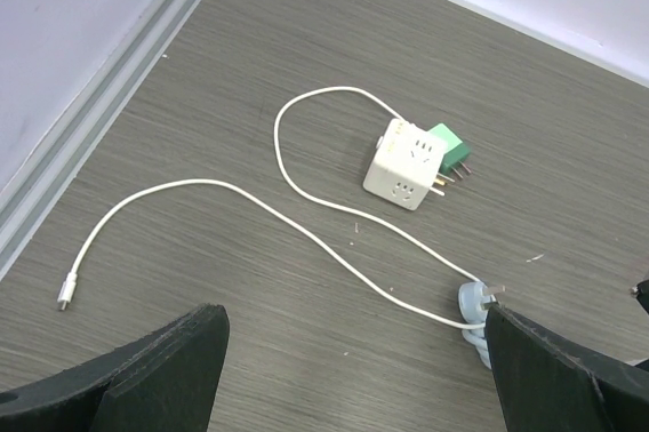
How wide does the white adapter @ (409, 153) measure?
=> I'd say 0.058 m.
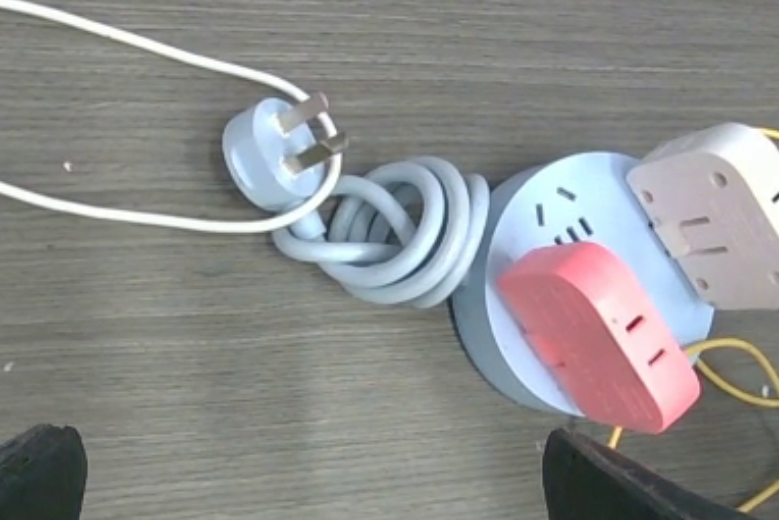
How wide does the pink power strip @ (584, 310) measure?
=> I'd say 0.068 m.
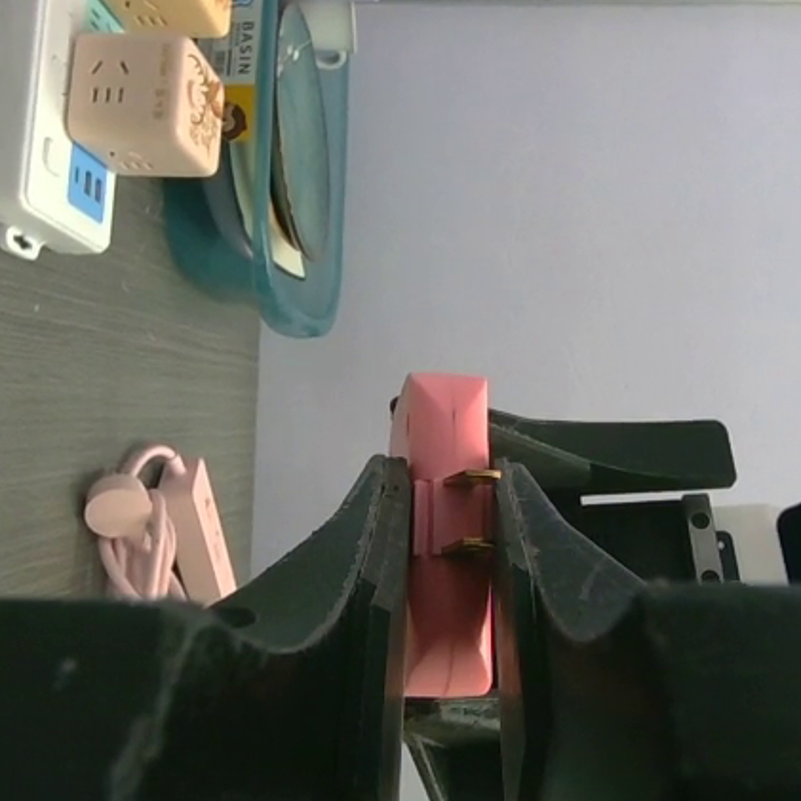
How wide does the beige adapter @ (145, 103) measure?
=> I'd say 0.074 m.
